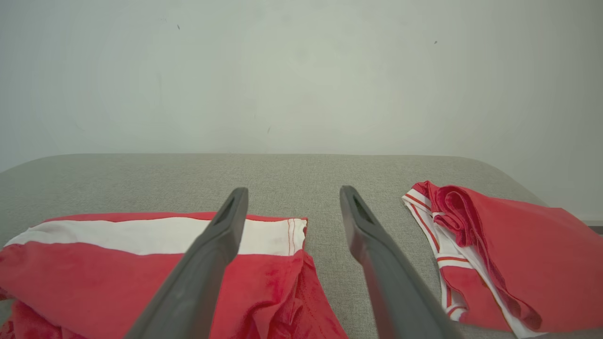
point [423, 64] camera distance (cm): 49.9
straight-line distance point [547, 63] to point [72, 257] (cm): 84.0
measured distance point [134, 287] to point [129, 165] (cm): 33.6
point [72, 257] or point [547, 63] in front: point [72, 257]
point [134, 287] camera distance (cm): 17.4
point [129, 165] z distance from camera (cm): 42.4
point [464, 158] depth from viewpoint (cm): 46.6
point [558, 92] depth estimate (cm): 48.8
